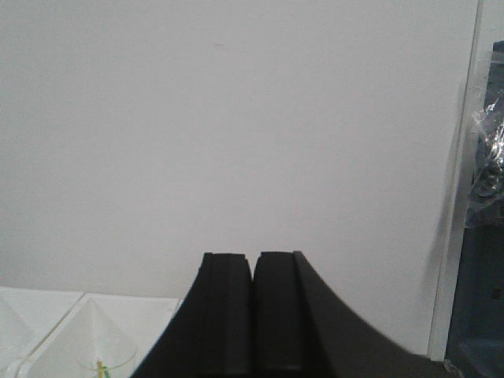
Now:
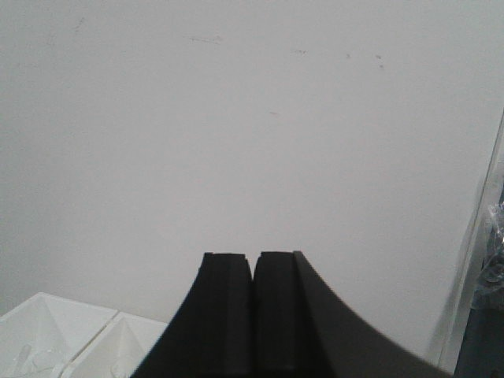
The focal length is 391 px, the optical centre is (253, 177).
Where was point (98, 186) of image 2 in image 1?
[36, 159]
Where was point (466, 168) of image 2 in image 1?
[444, 76]
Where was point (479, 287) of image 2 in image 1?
[471, 203]
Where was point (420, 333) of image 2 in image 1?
[414, 263]
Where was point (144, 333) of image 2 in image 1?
[116, 311]
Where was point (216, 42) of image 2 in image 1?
out of view
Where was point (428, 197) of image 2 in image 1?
[406, 114]
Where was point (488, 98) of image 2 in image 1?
out of view
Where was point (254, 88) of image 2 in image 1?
[194, 17]
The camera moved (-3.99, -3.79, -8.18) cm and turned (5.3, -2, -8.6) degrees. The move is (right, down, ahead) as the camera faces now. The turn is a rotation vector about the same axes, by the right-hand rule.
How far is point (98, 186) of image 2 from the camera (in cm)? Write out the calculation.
Same point in image 1: (36, 159)
Lens distortion: small
Without the rotation = (36, 159) rotated by (-5.3, 2, 8.6) degrees = (57, 165)
Shift in x = 57 - 98 = -41 px
Pixels from centre = 57 - 253 = -196 px
Depth = (focal length × move right - pixels from centre × move ahead) / shift = (391 × (-3.99) - (-196) × (-8.18)) / (-41) = (-1560.09 - 1603.28) / (-41) = -3163.37 / (-41) = 77.2 cm
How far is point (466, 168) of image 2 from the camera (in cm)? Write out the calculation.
Same point in image 1: (444, 76)
Lens distortion: small
Without the rotation = (444, 76) rotated by (-5.3, 2, 8.6) degrees = (468, 143)
Shift in y = 143 - 168 = -25 px
Pixels from centre = 143 - 177 = -34 px
Depth = (focal length × move down - pixels from centre × move ahead) / shift = (391 × (-3.79) - (-34) × (-8.18)) / (-25) = (-1481.89 - 278.12) / (-25) = -1760.01 / (-25) = 70.4 cm
